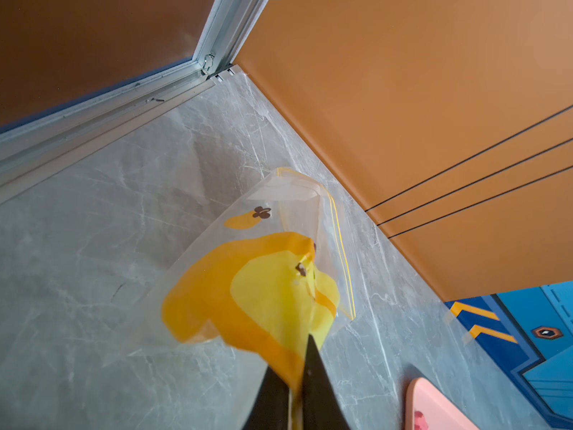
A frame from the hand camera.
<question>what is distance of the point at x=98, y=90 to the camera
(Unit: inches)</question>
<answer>8.8 in</answer>
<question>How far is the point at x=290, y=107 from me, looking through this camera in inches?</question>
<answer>14.7 in</answer>
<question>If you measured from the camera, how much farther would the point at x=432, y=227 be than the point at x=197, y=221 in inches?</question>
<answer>7.8 in</answer>
